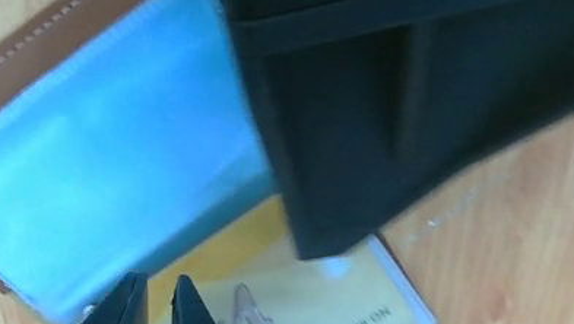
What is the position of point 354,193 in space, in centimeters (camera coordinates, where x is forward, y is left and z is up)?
(13.0, -1.3, -0.7)

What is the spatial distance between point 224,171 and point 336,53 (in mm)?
79

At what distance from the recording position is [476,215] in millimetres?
209

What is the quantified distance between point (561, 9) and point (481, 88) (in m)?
0.017

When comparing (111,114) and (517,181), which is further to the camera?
(517,181)

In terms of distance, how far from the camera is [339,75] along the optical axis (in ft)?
0.346

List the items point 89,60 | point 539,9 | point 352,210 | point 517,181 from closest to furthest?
1. point 539,9
2. point 352,210
3. point 89,60
4. point 517,181

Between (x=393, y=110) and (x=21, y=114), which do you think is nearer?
(x=393, y=110)

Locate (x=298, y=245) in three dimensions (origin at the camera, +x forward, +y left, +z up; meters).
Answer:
(0.142, -0.002, -0.019)

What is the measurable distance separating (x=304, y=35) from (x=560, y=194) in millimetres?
156

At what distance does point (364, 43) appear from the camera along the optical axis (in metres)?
0.101

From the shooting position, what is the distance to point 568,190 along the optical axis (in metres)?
0.213

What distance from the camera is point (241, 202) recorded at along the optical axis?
179 mm

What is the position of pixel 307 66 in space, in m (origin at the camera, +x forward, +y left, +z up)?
(0.103, -0.003, 0.015)

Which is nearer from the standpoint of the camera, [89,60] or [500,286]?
[89,60]

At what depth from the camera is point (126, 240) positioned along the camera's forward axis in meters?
0.174

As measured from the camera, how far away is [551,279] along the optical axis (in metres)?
0.222

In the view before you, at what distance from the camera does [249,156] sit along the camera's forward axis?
0.571 ft

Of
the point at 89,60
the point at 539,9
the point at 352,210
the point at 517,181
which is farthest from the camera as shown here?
the point at 517,181

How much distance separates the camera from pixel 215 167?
0.568ft

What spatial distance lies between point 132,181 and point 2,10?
5.7 cm
